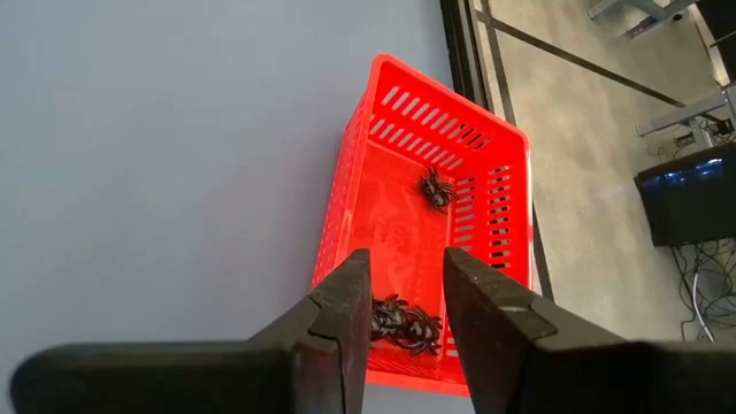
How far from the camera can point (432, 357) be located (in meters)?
0.213

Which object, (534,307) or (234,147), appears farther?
(234,147)

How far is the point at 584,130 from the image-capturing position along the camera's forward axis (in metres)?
2.040

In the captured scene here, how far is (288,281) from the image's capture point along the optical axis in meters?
0.190

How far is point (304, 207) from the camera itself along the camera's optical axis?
0.207m

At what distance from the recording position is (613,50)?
2.574 meters

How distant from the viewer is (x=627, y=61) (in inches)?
103.97

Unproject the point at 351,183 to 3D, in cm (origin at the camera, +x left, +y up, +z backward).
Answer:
(0.7, 1.0, -16.0)

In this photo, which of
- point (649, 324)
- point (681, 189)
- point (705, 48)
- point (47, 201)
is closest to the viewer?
point (47, 201)

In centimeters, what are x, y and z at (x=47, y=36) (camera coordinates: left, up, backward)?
(14.5, 7.7, -16.7)

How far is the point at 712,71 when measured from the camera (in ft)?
11.371

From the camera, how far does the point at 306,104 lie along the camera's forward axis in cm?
22.8

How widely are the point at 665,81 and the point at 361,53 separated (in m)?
3.639

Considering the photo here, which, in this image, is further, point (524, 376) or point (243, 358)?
point (524, 376)

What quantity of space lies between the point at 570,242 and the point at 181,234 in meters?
1.824

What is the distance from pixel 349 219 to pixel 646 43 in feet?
12.484

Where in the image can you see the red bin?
(505,207)

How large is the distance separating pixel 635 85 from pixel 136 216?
3.266 metres
